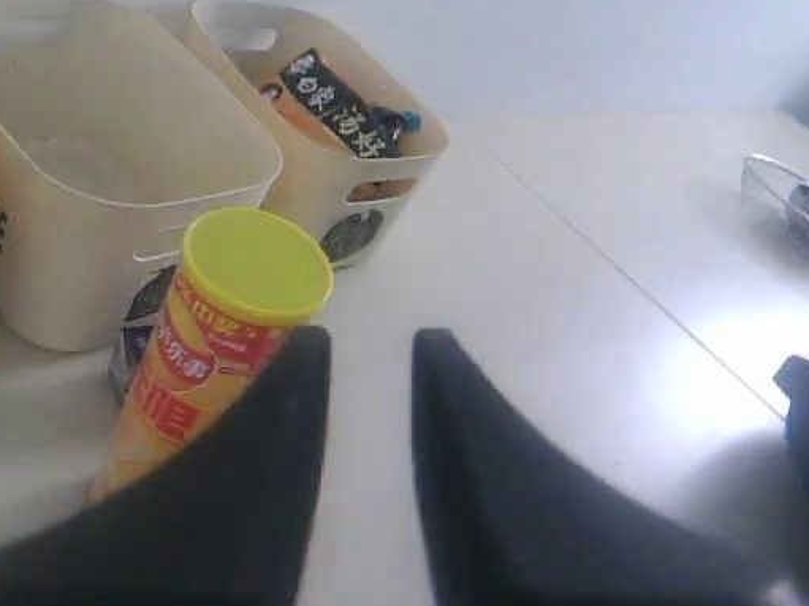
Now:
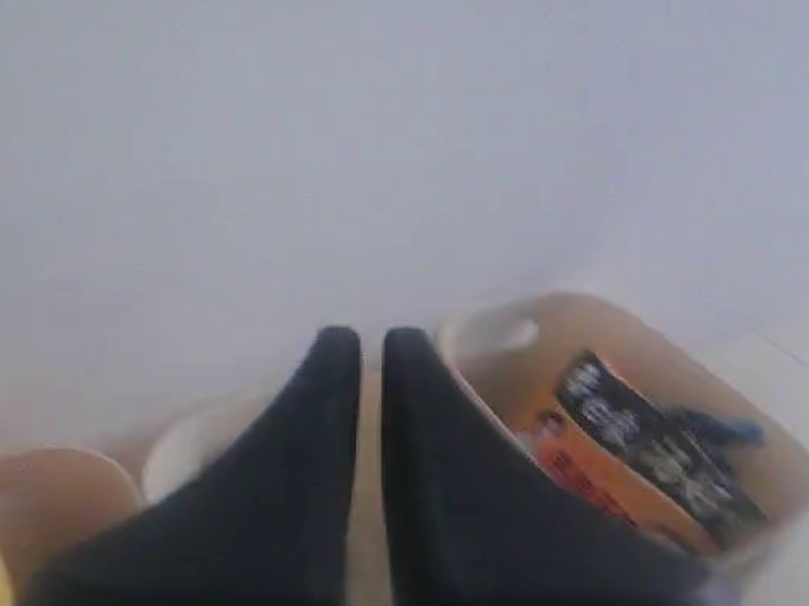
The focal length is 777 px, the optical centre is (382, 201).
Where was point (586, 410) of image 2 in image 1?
[300, 84]
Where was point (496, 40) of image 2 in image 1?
out of view
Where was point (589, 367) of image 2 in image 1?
[309, 57]
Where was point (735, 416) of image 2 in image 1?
[406, 109]
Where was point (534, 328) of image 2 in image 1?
[274, 35]
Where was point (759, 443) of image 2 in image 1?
[416, 127]
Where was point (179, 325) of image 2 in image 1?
out of view
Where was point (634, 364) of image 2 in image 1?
[345, 74]
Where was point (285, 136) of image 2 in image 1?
out of view
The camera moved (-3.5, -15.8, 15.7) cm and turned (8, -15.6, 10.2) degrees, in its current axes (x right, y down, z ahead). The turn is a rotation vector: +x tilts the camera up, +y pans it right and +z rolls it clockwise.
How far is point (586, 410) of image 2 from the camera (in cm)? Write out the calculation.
Match in image 1: (300, 84)
Lens distortion: small
Corrected for the turn = (300, 84) rotated by (-8, 15.6, -10.2) degrees = (502, 190)
Disparity in y = 190 - 410 = -220 px
Pixels from centre = 190 - 201 = -11 px
Depth = (focal length * move down - pixels from centre * move ahead) / disparity = (777 * (-15.8) - (-11) * 15.7) / (-220) = (-12276.6 - (-172.7)) / (-220) = -12103.9 / (-220) = 55.0 cm
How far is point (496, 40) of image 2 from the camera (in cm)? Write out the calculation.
Match in image 1: out of view, so can't triangulate
Depth ≈ 45.7 cm
